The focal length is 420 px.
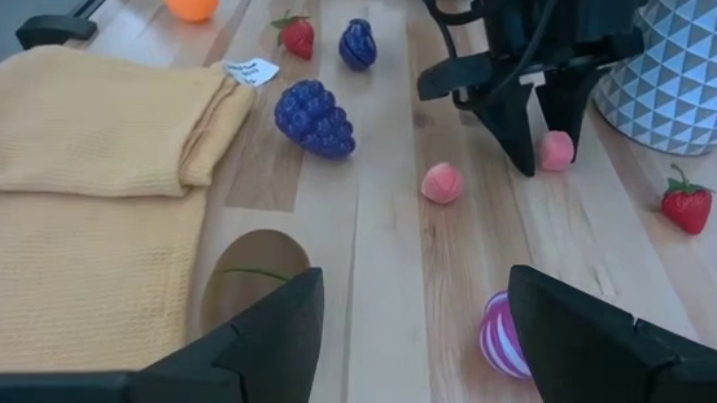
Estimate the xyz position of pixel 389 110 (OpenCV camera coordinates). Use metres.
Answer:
(0.028, -0.080, 0.376)

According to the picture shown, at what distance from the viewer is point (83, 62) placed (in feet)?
1.134

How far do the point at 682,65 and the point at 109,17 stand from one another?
522 millimetres

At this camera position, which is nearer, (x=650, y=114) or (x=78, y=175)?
(x=78, y=175)

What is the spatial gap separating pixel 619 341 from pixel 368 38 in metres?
0.386

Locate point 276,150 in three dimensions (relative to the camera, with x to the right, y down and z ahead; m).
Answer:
(-0.062, -0.039, 0.328)

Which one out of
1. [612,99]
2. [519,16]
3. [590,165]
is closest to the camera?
[519,16]

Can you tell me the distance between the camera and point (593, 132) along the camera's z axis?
0.384m

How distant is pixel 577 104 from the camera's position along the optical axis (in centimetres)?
32.9

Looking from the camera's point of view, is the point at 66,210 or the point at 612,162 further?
the point at 612,162

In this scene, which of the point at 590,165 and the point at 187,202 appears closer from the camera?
the point at 187,202

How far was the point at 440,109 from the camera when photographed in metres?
0.384

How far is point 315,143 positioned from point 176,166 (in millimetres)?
94

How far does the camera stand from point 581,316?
7.3 cm

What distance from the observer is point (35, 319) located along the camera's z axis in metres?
0.217

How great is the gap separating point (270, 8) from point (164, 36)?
12.2 centimetres

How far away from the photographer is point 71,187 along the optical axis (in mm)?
269

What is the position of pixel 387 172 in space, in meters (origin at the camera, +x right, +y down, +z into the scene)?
(0.022, -0.022, 0.324)

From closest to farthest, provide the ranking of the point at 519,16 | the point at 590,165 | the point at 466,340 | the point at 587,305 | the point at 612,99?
the point at 587,305 < the point at 466,340 < the point at 519,16 < the point at 590,165 < the point at 612,99

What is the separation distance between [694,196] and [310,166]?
285 millimetres

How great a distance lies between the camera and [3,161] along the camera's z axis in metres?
0.274

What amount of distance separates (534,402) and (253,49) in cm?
38.0

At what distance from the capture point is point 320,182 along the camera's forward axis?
311 millimetres
